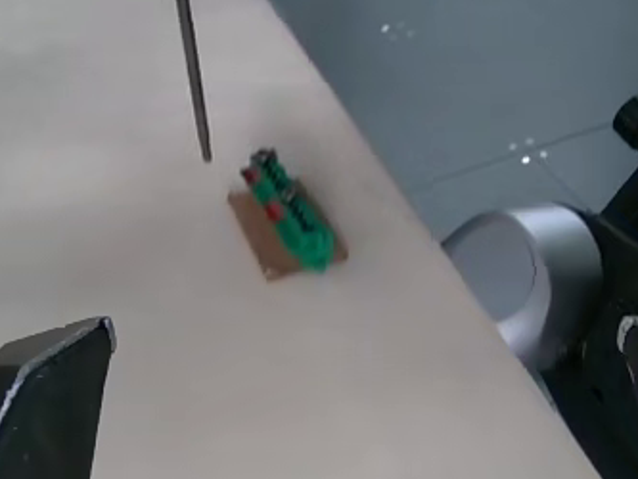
How far away from the viewer does the spot at column 535, row 351 sit (cm)? A rough figure will do. Format: JSON

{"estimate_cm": 40}

How far away from the viewer does the spot at column 278, row 41 sit (cm)? A rough figure will do. Format: JSON

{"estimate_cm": 34}

How far away from the viewer does the spot at column 173, row 169 sit (cm)? A rough figure will do. Format: JSON

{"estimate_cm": 28}

How far away from the viewer does the spot at column 560, row 378 sit (cm)? A rough figure will do. Format: JSON

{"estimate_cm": 41}

How far away from the viewer does the spot at column 0, row 462 sit (cm)? A rough figure will do. Format: JSON

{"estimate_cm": 7}

How far away from the viewer does the spot at column 472, row 257 sit (cm)? A rough figure will do. Format: JSON

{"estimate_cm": 43}

What's the depth of the spot at column 631, row 207 in this frame (cm)? A rough figure will do. Format: JSON

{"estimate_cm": 60}

Say how far the spot at column 472, row 257 is from the spot at column 0, row 462. Give it in cm. A rough figure will do. Format: JSON

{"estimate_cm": 39}

